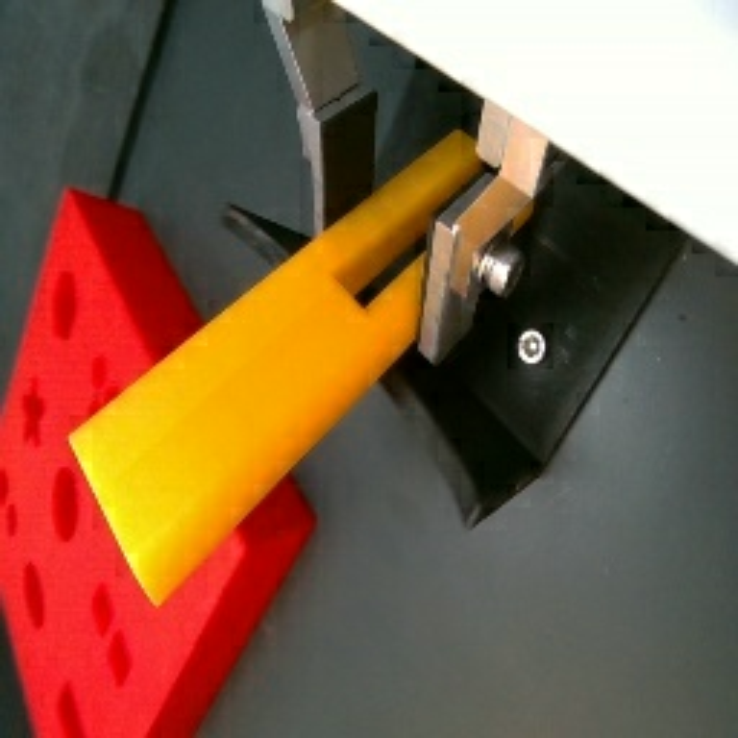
(1) Find how much deeper the surface at (243, 263) is than the dark fixture at (531, 407) in this image. Report lengths in centimetres. Return JSON.
Solution: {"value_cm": 9.9}
(2) does the surface at (454, 157) exceed 8 cm in distance from the camera
Return JSON.
Solution: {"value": true}
(3) What's the depth of the surface at (338, 220) in this frame? Report lengths in centimetres. Return JSON.
Solution: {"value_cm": 15.7}
